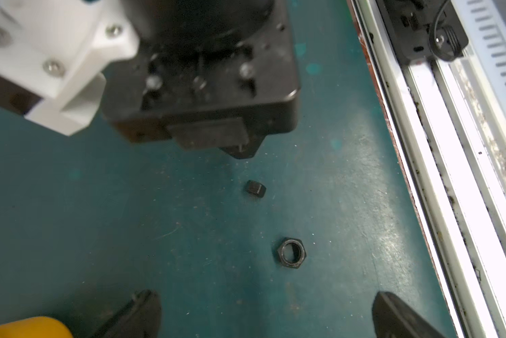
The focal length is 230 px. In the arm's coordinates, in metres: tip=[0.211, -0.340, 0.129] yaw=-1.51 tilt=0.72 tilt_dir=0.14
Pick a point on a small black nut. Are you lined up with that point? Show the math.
Small black nut: pixel (291, 244)
Where the gripper would land if it went straight down: (276, 268)
Offset right in the image ≈ 0.014 m
Offset up in the image ≈ 0.019 m
Image right, in the arm's axes = (cos(yaw), sin(yaw)) = (cos(-1.51), sin(-1.51)) = (0.061, -0.998)
Image up, in the arm's axes = (-sin(yaw), cos(yaw)) = (0.998, 0.061)
Move = offset right · image right + offset up · image up = 0.014 · (0.061, -0.998) + 0.019 · (0.998, 0.061) = (0.020, -0.013) m
Target = tip + move = (0.211, -0.340) + (0.020, -0.013) = (0.231, -0.353) m
Length of the move = √(0.020² + (-0.013)²) = 0.024 m
Lined up (within 0.02 m)? 0.024 ≥ 0.02, so no
